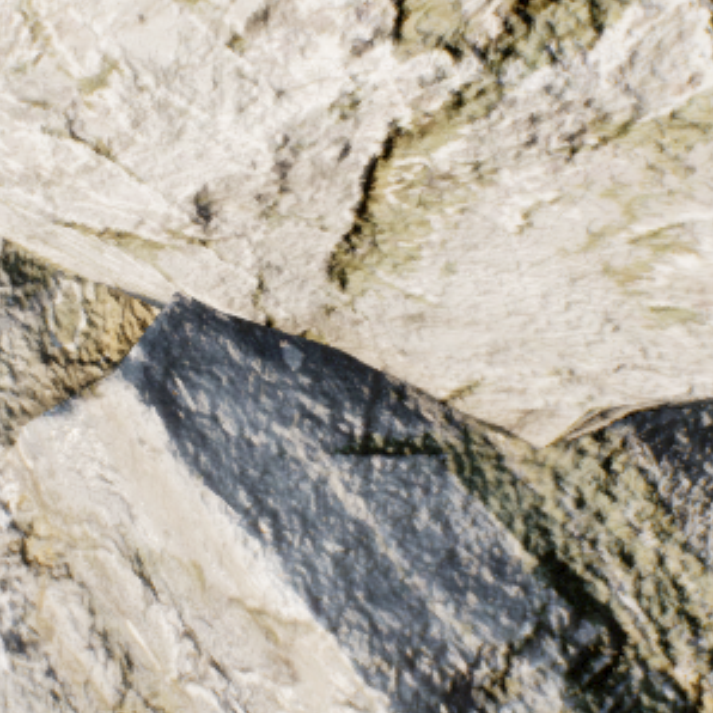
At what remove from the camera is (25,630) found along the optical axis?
7.64 metres

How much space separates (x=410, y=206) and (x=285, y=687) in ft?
12.9

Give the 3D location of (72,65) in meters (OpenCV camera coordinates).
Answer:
(-1.65, -1.69, 4.16)

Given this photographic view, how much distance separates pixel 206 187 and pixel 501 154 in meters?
1.81

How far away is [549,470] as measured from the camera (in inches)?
236

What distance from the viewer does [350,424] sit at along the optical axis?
19.8ft

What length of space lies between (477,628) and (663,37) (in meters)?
4.20

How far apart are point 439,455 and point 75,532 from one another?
3603mm

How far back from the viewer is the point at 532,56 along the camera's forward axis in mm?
3211

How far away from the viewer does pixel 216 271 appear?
5.66 metres

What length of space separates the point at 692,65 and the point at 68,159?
11.6 feet

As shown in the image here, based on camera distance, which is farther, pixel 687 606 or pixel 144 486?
pixel 144 486

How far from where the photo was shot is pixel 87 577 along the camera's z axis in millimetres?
7242

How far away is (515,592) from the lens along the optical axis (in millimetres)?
5888

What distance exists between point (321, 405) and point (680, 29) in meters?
3.70

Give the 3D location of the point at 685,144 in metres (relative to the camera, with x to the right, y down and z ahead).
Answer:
(1.33, -0.89, 3.42)

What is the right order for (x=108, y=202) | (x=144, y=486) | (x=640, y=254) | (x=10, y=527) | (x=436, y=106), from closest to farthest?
1. (x=436, y=106)
2. (x=640, y=254)
3. (x=108, y=202)
4. (x=144, y=486)
5. (x=10, y=527)

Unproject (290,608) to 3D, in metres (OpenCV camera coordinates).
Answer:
(-0.54, 1.87, 5.80)

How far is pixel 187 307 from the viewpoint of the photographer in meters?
6.14

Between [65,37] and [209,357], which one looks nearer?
[65,37]

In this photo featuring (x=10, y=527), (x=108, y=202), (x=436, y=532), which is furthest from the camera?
(x=10, y=527)

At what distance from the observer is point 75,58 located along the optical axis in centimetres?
411

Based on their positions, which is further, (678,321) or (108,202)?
(108,202)
